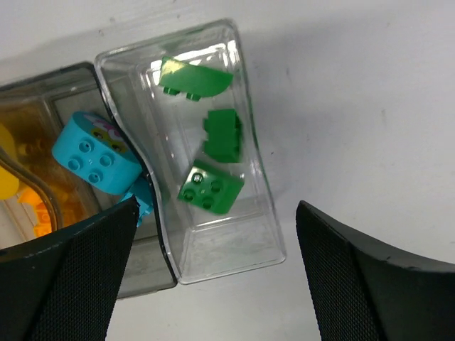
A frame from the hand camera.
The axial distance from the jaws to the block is 6.7cm.
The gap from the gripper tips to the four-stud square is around 7.3cm.
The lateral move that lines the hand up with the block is 0.3cm to the right.
